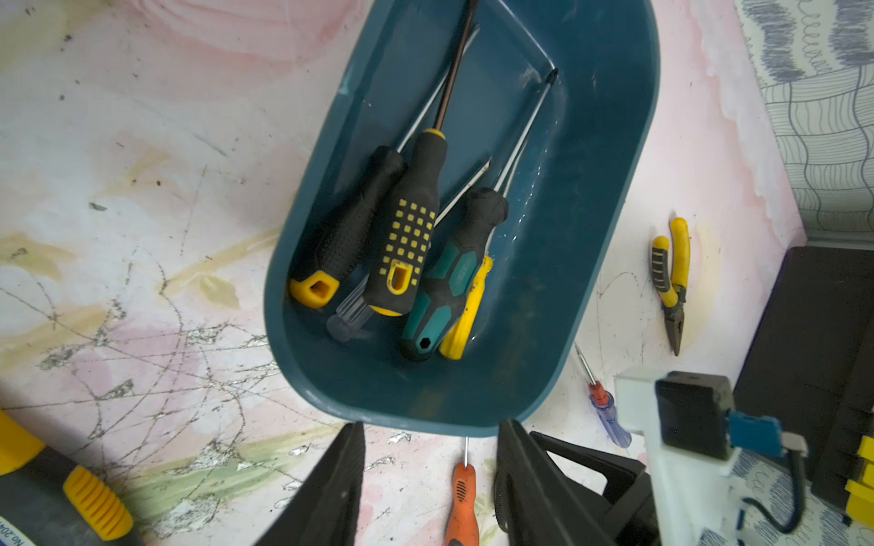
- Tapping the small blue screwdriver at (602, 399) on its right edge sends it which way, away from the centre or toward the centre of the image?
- toward the centre
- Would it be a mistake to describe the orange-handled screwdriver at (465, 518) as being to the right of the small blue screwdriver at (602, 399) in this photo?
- yes
